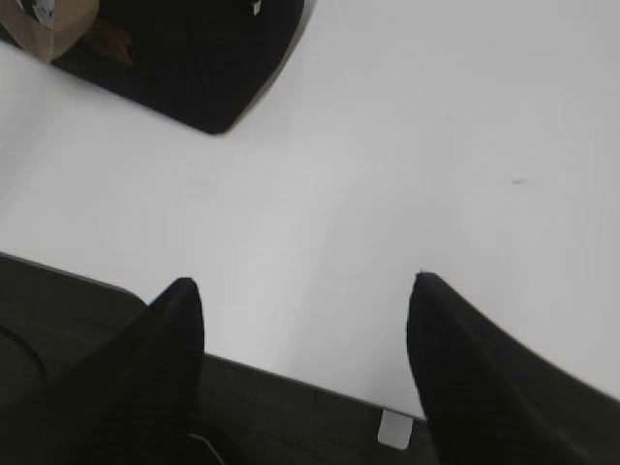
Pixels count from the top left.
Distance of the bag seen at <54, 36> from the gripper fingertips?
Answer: 282 millimetres
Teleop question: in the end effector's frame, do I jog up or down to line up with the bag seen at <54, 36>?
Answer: up
